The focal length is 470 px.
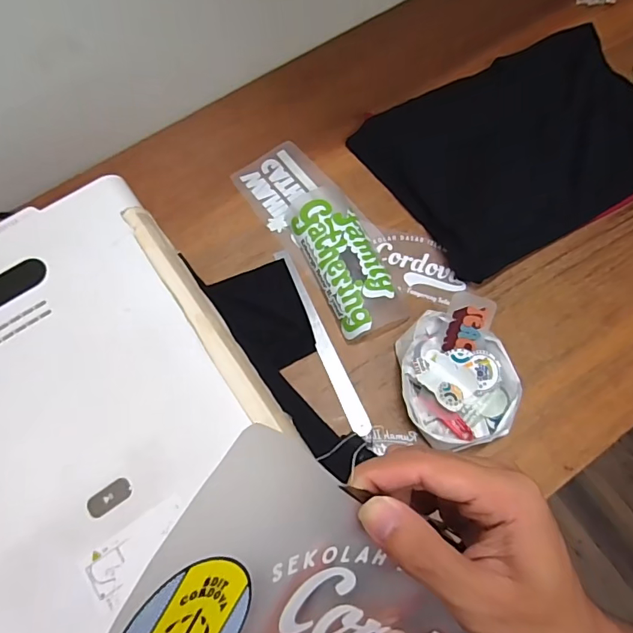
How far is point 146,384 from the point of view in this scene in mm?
561

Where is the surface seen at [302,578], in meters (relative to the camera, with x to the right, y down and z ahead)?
(-0.006, 0.108, 0.193)

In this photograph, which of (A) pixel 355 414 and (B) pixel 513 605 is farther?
(A) pixel 355 414

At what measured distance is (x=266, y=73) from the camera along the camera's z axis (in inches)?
36.96

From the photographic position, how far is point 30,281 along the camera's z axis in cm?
60.2

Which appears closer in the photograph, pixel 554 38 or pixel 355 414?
pixel 355 414

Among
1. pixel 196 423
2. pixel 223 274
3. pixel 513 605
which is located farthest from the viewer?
pixel 223 274

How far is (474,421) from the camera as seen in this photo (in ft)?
2.232

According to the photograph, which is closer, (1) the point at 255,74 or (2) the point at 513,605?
(2) the point at 513,605

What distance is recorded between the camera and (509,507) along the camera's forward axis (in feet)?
0.636

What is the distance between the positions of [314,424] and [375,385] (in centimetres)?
12.9

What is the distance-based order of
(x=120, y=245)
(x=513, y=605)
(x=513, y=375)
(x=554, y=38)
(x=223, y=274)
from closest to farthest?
1. (x=513, y=605)
2. (x=120, y=245)
3. (x=513, y=375)
4. (x=223, y=274)
5. (x=554, y=38)

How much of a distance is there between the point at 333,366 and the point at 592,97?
65.2 cm

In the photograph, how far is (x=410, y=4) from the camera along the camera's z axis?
1.031 meters

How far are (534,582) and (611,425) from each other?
0.617 meters

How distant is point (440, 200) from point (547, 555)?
689mm

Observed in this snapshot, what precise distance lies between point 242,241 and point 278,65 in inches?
15.80

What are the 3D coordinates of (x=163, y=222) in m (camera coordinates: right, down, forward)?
(-0.267, -0.164, 0.817)

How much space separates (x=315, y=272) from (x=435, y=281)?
0.652 feet

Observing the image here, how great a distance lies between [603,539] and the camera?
4.452 feet

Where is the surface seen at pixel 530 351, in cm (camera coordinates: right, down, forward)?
(33.5, 5.5, 73.4)

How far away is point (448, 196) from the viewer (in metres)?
0.800

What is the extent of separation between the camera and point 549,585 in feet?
0.623
